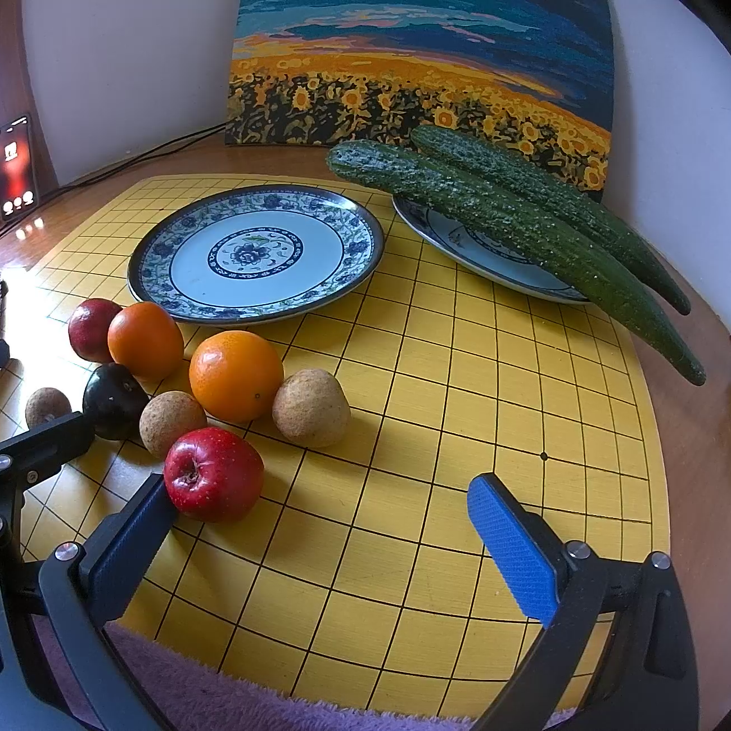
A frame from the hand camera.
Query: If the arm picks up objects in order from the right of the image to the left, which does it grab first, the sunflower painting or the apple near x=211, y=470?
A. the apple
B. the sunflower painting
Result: B
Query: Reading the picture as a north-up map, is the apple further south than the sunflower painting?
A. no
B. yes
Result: B
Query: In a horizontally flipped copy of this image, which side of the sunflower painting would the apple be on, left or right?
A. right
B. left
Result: A
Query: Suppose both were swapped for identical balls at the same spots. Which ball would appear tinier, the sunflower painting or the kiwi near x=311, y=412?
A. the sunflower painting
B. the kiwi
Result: A
